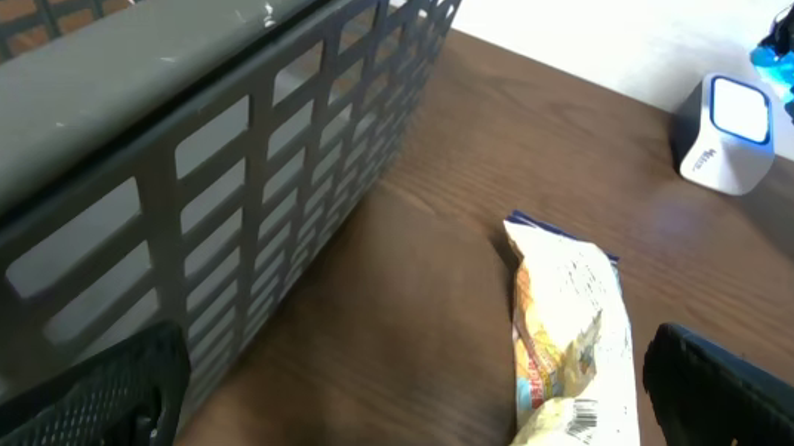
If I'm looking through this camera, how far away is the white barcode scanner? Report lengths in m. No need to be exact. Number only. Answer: 0.53
